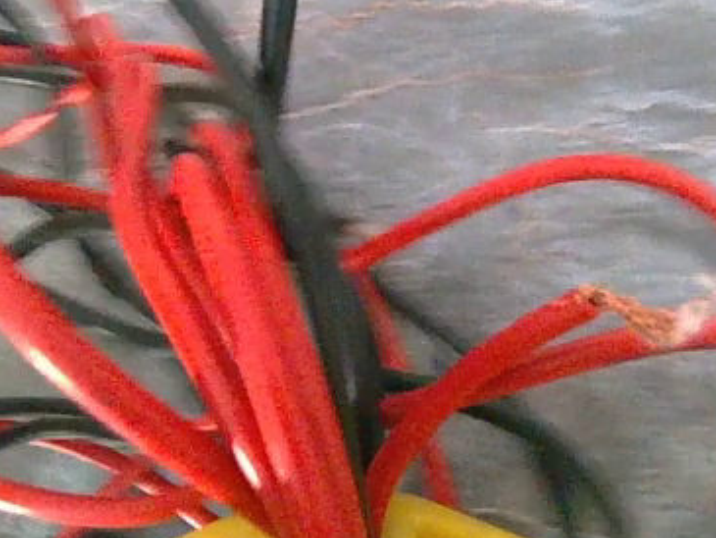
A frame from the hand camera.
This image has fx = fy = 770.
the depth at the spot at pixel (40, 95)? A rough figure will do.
6 in
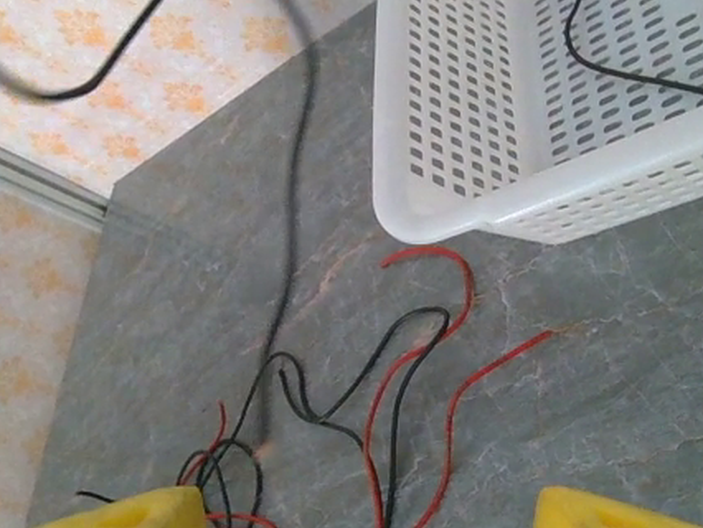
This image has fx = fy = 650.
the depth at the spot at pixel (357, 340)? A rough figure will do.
17 in
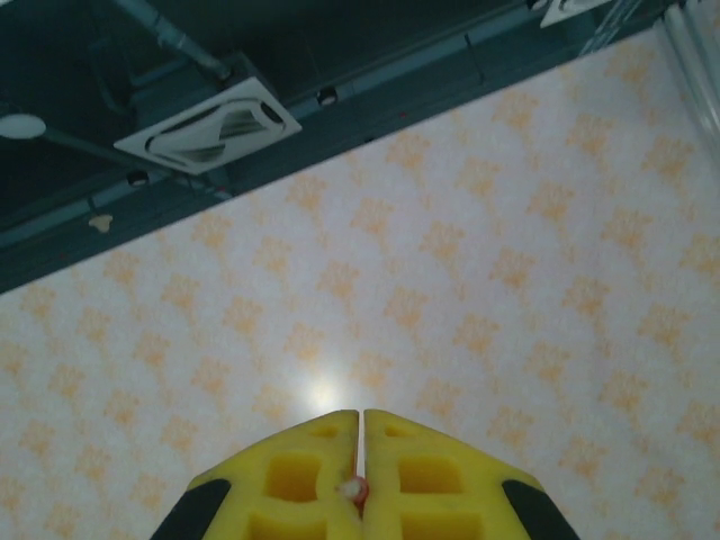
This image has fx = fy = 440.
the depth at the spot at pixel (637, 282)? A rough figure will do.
21 in
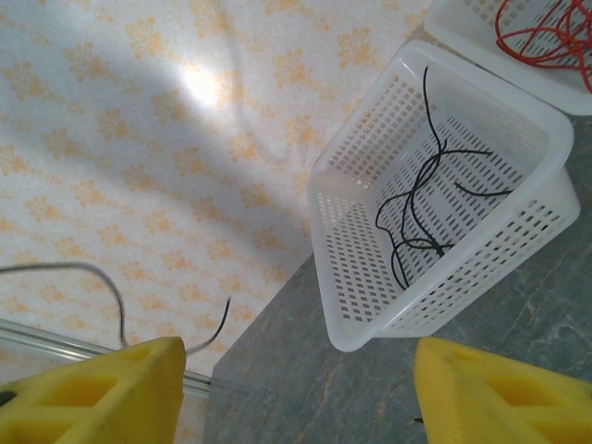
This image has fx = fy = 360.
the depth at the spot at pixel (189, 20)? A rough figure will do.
19 in
